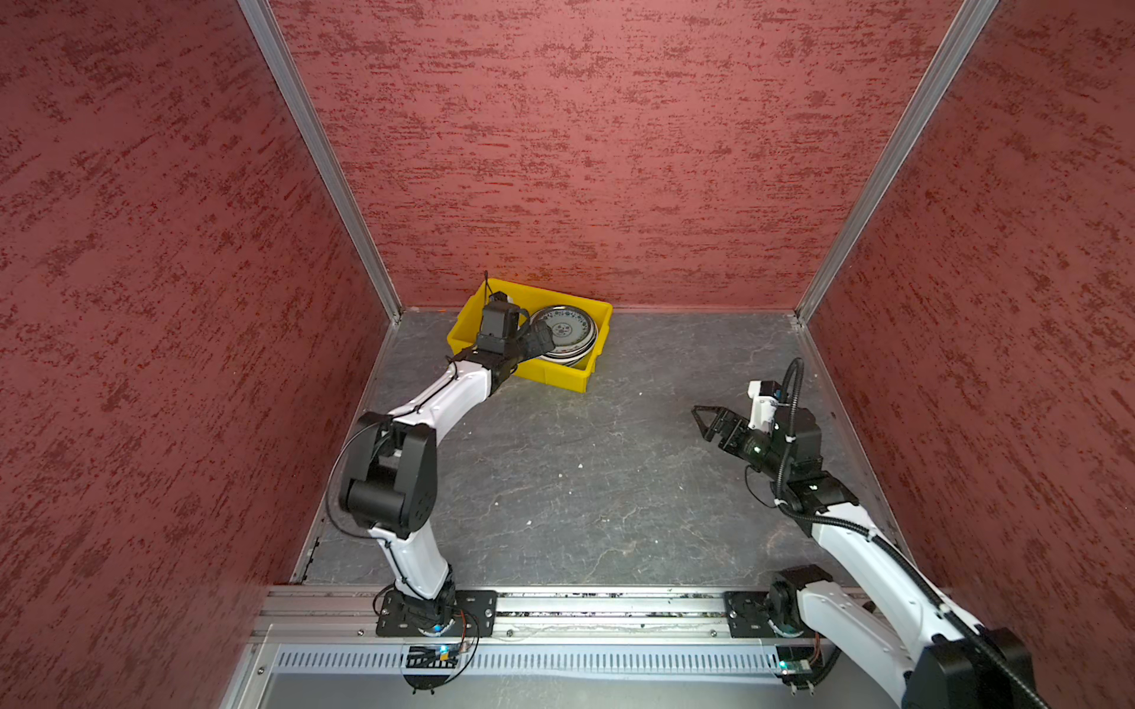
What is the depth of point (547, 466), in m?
0.939
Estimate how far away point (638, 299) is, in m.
1.258
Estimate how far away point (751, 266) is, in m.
1.170
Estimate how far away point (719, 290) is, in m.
1.228
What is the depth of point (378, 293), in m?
1.198
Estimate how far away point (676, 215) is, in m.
1.038
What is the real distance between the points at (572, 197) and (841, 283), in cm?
74.2
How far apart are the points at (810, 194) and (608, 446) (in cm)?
75.3
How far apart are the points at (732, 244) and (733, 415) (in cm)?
54.9
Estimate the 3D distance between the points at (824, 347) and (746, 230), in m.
0.423
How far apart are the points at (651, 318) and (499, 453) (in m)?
0.578
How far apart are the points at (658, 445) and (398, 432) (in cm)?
61.8
